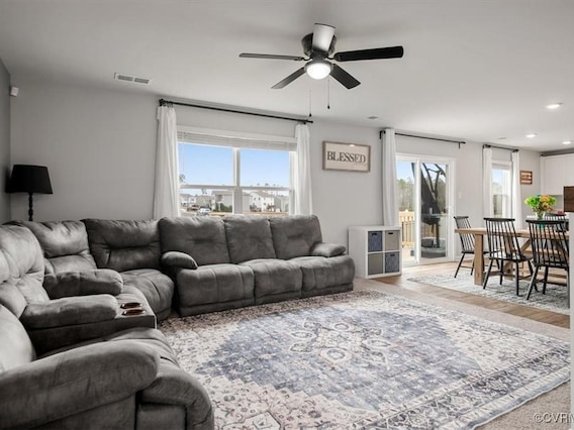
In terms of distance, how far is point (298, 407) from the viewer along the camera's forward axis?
191 centimetres

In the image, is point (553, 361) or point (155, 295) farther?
point (155, 295)

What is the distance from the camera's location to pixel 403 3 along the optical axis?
7.86 ft

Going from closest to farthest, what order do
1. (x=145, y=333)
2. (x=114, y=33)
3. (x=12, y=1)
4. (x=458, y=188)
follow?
(x=145, y=333) < (x=12, y=1) < (x=114, y=33) < (x=458, y=188)

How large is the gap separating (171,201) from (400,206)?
176 inches

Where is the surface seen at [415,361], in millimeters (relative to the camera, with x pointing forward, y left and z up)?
(2486, -890, -1019)

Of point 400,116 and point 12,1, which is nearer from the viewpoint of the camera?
point 12,1

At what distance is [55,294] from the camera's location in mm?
2275

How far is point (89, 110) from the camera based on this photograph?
399cm

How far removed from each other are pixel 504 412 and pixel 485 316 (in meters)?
1.86

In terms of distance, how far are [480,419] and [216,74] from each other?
3.54 metres

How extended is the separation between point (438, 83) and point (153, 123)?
3.39 meters

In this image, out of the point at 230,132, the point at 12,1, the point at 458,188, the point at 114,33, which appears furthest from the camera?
the point at 458,188

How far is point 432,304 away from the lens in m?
3.98

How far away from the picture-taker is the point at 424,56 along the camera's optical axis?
3259 millimetres

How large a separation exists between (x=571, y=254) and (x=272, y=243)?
139 inches

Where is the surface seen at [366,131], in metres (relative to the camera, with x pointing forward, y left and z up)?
(6.17, -1.37, 1.44)

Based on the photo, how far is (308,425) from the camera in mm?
1753

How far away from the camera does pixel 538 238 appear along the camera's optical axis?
4.31 m

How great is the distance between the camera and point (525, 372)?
236 cm

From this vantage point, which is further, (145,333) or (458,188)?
(458,188)

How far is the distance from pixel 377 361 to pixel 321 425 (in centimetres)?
85

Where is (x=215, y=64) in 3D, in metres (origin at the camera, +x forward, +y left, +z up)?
(3.39, 0.69, 1.46)
